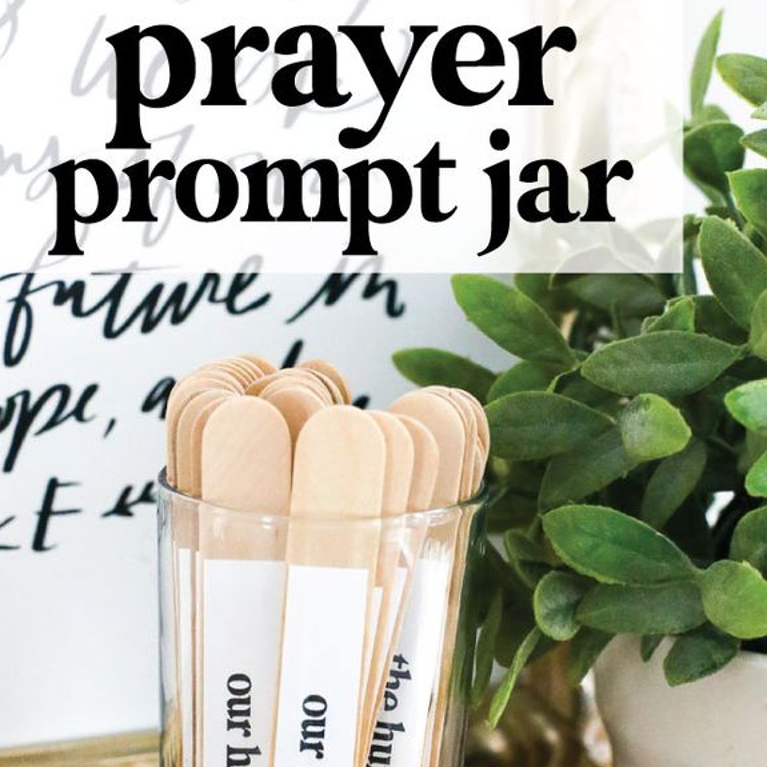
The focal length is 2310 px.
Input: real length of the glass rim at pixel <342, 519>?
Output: 7.4 centimeters
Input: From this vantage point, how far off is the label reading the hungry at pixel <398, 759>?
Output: 53.6 centimeters
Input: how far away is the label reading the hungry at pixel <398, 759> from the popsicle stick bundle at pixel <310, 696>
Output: 3.0 centimeters
